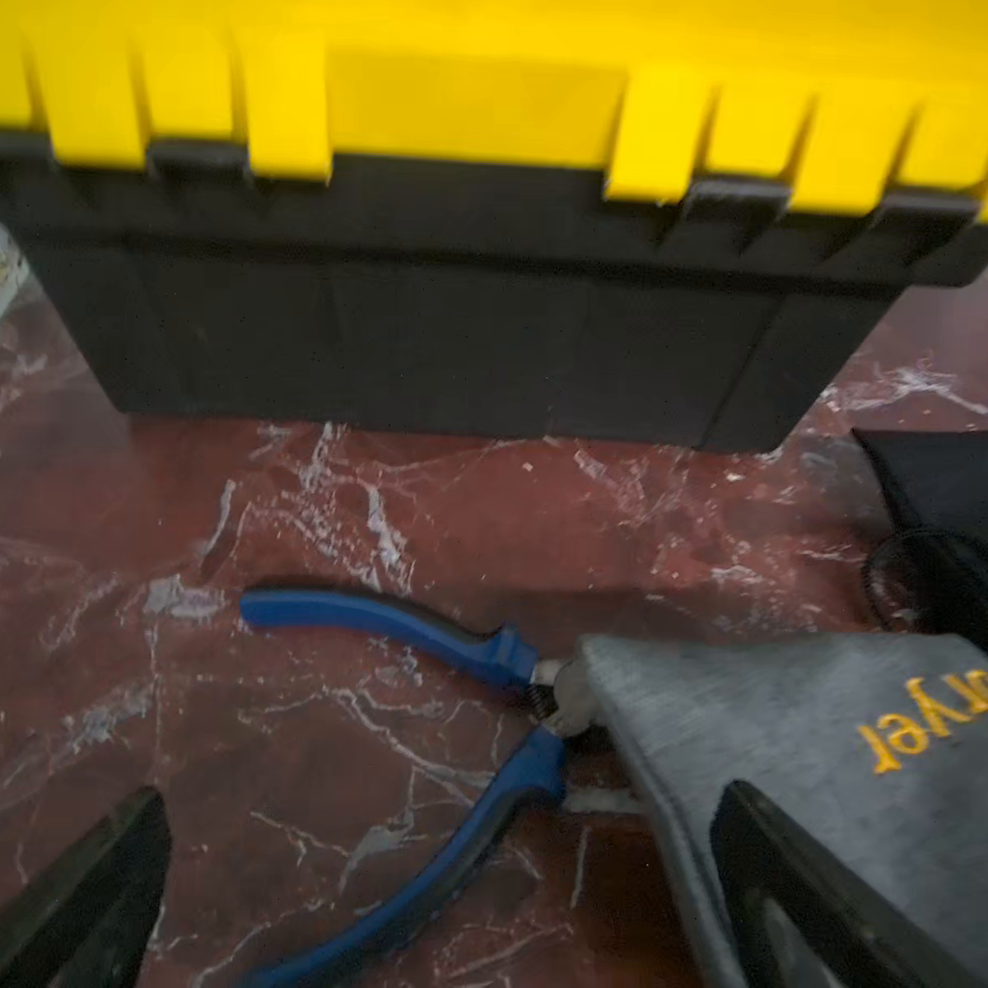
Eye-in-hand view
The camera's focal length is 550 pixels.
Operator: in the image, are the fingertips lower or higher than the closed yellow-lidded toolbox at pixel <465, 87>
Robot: lower
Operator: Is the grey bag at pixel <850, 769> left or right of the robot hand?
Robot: right
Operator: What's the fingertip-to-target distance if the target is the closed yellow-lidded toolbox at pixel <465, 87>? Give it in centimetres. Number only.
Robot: 16.0
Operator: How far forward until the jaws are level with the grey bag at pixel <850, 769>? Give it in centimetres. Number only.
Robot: 2.2
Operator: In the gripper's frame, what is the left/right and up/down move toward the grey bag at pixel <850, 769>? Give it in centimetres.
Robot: right 9.2, down 2.0
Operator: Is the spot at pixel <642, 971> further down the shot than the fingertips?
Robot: yes
